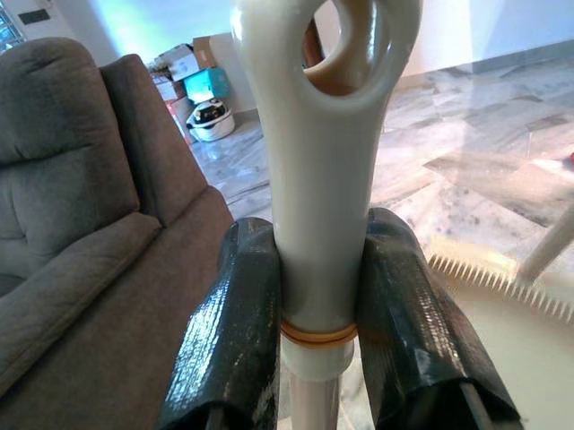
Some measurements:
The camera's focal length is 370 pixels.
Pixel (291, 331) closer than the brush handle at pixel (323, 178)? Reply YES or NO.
NO

